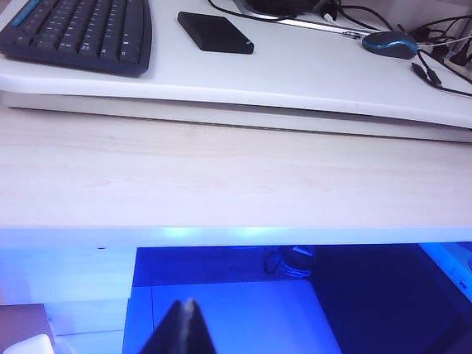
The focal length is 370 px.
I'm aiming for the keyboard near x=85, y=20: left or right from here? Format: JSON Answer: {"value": "left"}
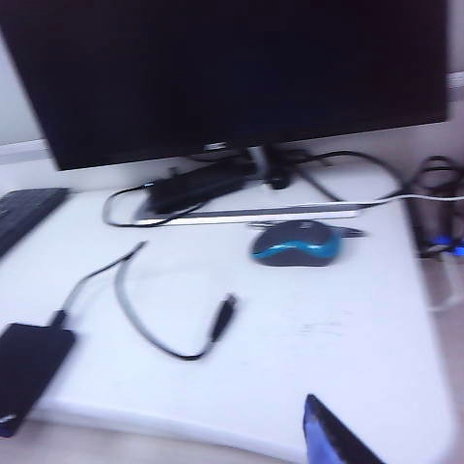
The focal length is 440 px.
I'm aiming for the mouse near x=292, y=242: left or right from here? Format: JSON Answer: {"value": "right"}
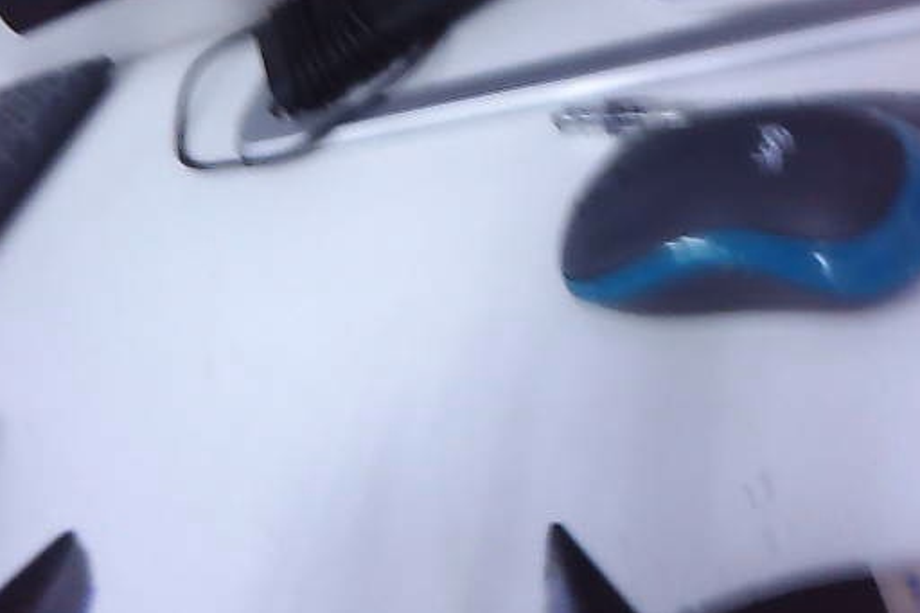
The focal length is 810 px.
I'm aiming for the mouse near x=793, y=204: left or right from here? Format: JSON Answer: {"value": "right"}
